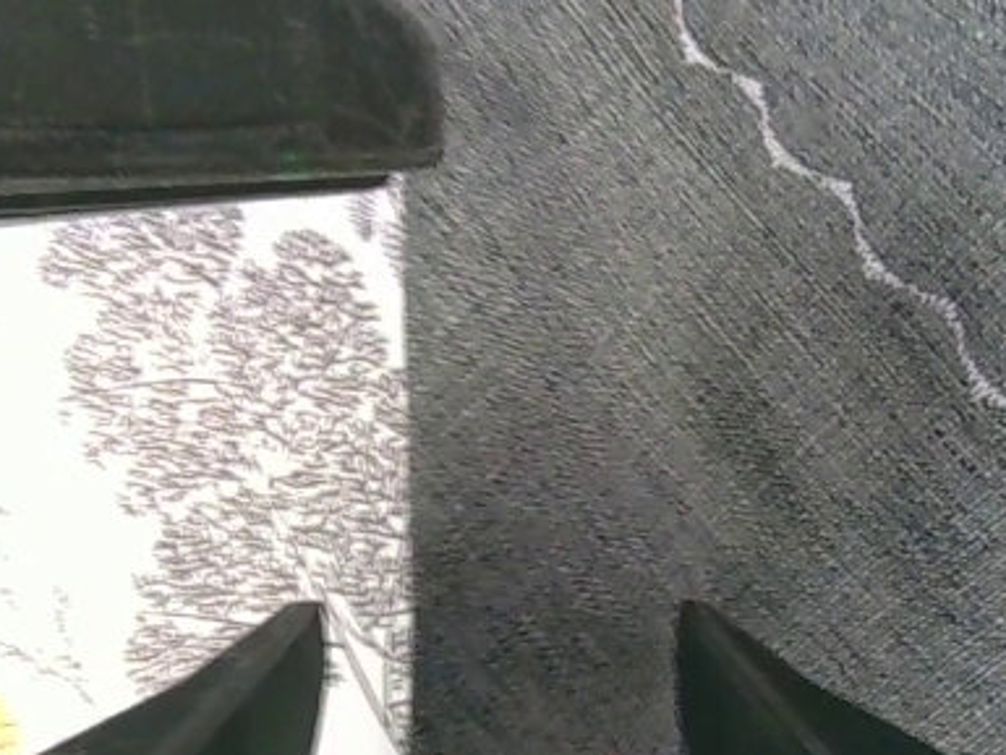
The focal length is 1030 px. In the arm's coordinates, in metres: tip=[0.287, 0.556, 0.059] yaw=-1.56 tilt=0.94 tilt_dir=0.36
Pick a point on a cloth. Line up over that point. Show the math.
Cloth: pixel (876, 286)
Where the gripper would land: (585, 599)
Error right in the picture ≈ 0.050 m
Error up in the picture ≈ 0.048 m
Picture right, in the arm's axes = (cos(yaw), sin(yaw)) = (cos(-1.56), sin(-1.56)) = (0.011, -1.000)
Picture up, in the arm's axes = (-sin(yaw), cos(yaw)) = (1.000, 0.011)
Move = error right × picture right + error up × picture up = 0.050 × (0.011, -1.000) + 0.048 × (1.000, 0.011) = (0.049, -0.049) m
Target = tip + move = (0.287, 0.556) + (0.049, -0.049) = (0.336, 0.507) m
Length of the move = √(0.049² + (-0.049)²) = 0.069 m
Lined up to begin with (within 0.02 m)? 0.069 ≥ 0.02, so no
